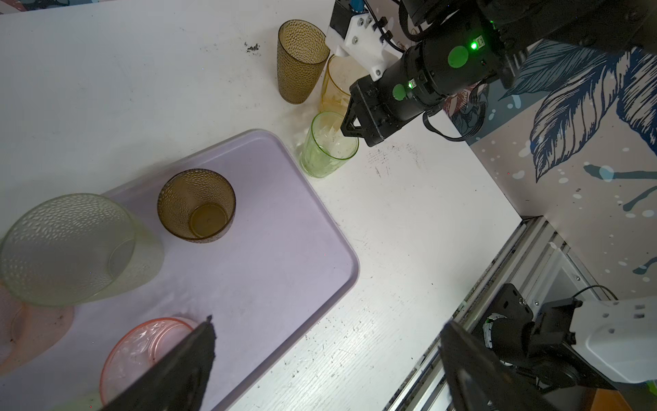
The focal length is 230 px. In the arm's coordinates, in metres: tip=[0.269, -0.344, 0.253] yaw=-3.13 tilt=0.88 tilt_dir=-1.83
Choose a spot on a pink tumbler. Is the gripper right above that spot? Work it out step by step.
Pink tumbler: at (142, 352)
Going straight down, the gripper lands at: (269, 308)
Error right in the image: about -0.132 m
Error up in the image: about -0.039 m
Image right, in the arm's axes = (cos(yaw), sin(yaw)) = (cos(-3.13), sin(-3.13)) = (-1.000, -0.012)
Image up, in the arm's axes = (-sin(yaw), cos(yaw)) = (0.012, -1.000)
Move = error right * image right + error up * image up = -0.132 * (-1.000, -0.012) + (-0.039) * (0.012, -1.000) = (0.132, 0.041) m
Goal = tip + move = (0.269, -0.344) + (0.132, 0.041) = (0.401, -0.303) m
Distance to move = sqrt(0.132^2 + 0.041^2) = 0.138 m
Lined up (within 0.02 m)? 0.138 >= 0.02, so no
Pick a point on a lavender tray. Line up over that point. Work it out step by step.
Lavender tray: at (284, 256)
Going straight down, the gripper lands at: (269, 308)
Error right in the image: about 0.017 m
Error up in the image: about 0.064 m
Image right, in the arm's axes = (cos(yaw), sin(yaw)) = (cos(-3.13), sin(-3.13)) = (-1.000, -0.012)
Image up, in the arm's axes = (-sin(yaw), cos(yaw)) = (0.012, -1.000)
Move = error right * image right + error up * image up = 0.017 * (-1.000, -0.012) + 0.064 * (0.012, -1.000) = (-0.016, -0.064) m
Goal = tip + move = (0.269, -0.344) + (-0.016, -0.064) = (0.253, -0.408) m
Distance to move = sqrt((-0.016)^2 + (-0.064)^2) = 0.066 m
Lined up to begin with (within 0.02 m)? 0.066 >= 0.02, so no
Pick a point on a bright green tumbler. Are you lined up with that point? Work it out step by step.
Bright green tumbler: at (320, 160)
Going straight down, the gripper lands at: (269, 308)
Error right in the image: about 0.050 m
Error up in the image: about 0.180 m
Image right, in the arm's axes = (cos(yaw), sin(yaw)) = (cos(-3.13), sin(-3.13)) = (-1.000, -0.012)
Image up, in the arm's axes = (-sin(yaw), cos(yaw)) = (0.012, -1.000)
Move = error right * image right + error up * image up = 0.050 * (-1.000, -0.012) + 0.180 * (0.012, -1.000) = (-0.048, -0.181) m
Goal = tip + move = (0.269, -0.344) + (-0.048, -0.181) = (0.221, -0.525) m
Distance to move = sqrt((-0.048)^2 + (-0.181)^2) = 0.187 m
Lined up (within 0.02 m)? 0.187 >= 0.02, so no
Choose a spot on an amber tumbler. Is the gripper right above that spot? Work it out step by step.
Amber tumbler: at (331, 89)
Going straight down, the gripper lands at: (269, 308)
Error right in the image: about 0.059 m
Error up in the image: about 0.283 m
Image right, in the arm's axes = (cos(yaw), sin(yaw)) = (cos(-3.13), sin(-3.13)) = (-1.000, -0.012)
Image up, in the arm's axes = (-sin(yaw), cos(yaw)) = (0.012, -1.000)
Move = error right * image right + error up * image up = 0.059 * (-1.000, -0.012) + 0.283 * (0.012, -1.000) = (-0.056, -0.284) m
Goal = tip + move = (0.269, -0.344) + (-0.056, -0.284) = (0.213, -0.628) m
Distance to move = sqrt((-0.056)^2 + (-0.284)^2) = 0.289 m
Lined up (within 0.02 m)? 0.289 >= 0.02, so no
